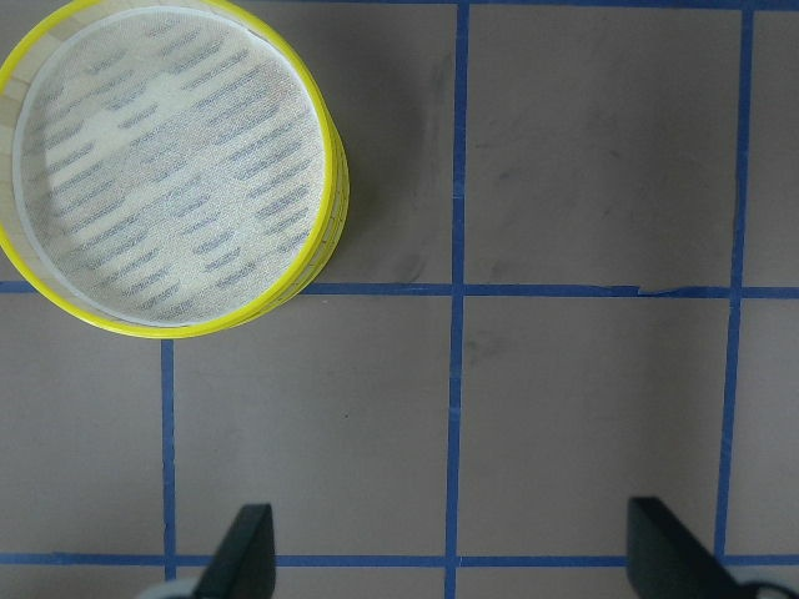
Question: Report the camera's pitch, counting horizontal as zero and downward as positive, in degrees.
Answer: About 85 degrees

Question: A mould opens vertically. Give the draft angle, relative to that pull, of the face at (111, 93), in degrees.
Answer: About 86 degrees

